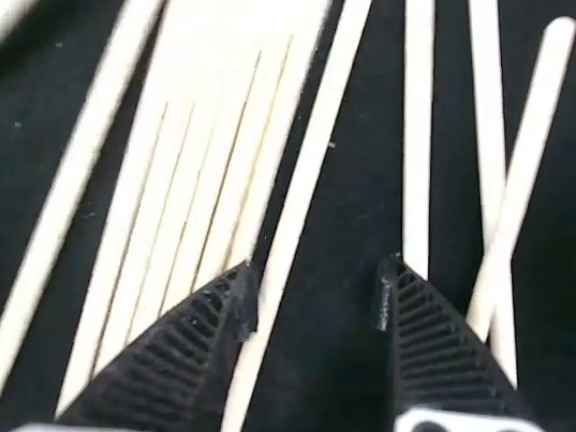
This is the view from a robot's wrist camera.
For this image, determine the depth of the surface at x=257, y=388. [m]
0.127m
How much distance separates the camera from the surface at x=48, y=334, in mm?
124mm
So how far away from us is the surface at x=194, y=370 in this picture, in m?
0.094m
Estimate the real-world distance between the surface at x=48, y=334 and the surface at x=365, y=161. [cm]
9.0cm
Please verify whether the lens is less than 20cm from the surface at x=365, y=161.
yes
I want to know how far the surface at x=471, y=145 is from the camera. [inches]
4.5in
